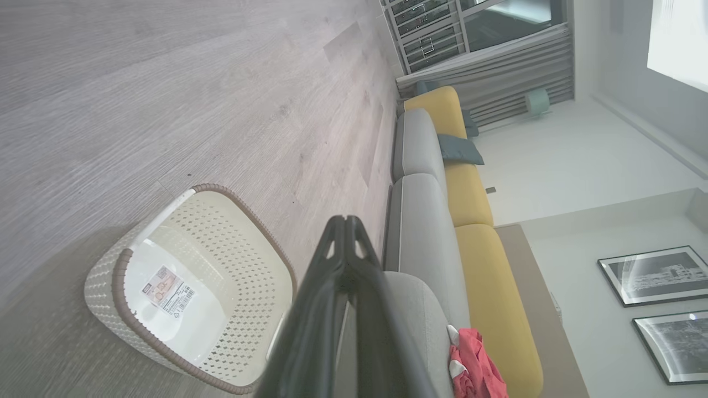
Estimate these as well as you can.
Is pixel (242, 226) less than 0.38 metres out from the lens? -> No.
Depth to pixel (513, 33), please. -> 3.85 metres.
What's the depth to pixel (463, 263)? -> 1.95 metres.
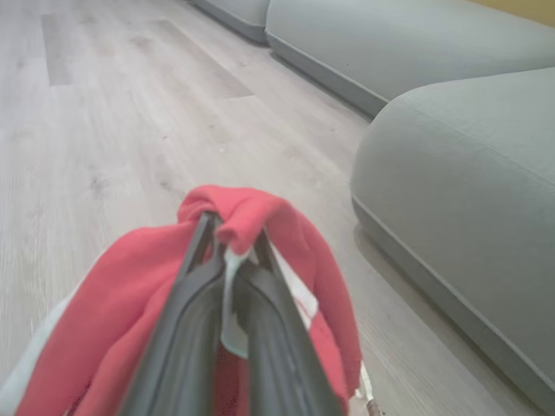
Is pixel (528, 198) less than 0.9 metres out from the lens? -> Yes.
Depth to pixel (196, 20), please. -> 2.29 metres.
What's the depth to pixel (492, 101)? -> 0.62 metres.
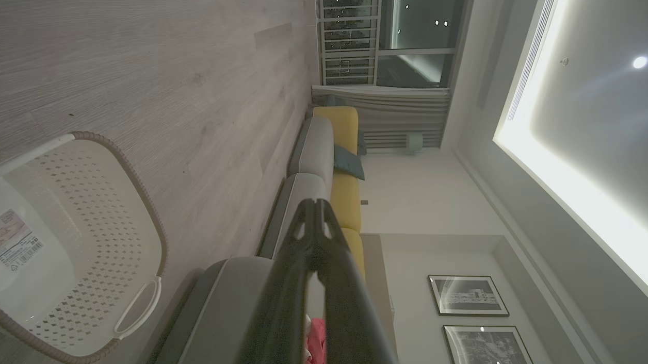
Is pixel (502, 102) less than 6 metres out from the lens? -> Yes.
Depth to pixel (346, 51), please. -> 4.05 metres.
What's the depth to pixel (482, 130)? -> 3.99 metres.
